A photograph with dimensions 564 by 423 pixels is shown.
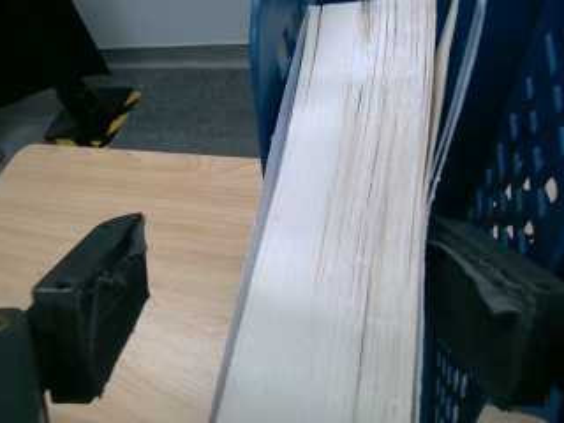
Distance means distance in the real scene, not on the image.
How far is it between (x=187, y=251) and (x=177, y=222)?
0.129ft

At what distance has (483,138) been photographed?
0.687 ft

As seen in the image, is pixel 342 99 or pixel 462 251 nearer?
pixel 462 251

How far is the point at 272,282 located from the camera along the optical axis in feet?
0.271

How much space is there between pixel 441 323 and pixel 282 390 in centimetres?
3.9

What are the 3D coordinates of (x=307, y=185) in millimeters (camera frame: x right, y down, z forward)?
(6, -6, 95)

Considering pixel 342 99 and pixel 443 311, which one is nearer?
pixel 443 311

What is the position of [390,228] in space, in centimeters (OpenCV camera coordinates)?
(2.3, 0.4, 8.4)

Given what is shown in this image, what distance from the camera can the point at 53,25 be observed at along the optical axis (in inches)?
49.71

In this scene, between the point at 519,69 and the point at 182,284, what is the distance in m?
0.302

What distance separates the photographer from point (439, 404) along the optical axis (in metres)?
0.238

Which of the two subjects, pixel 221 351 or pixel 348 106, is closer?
pixel 348 106

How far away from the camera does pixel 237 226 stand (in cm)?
38.9

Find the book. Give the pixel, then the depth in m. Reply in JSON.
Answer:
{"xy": [349, 221], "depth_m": 0.088}

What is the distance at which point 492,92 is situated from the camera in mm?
189

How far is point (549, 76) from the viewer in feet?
0.451

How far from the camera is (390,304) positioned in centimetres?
7.6

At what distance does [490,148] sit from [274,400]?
181 millimetres
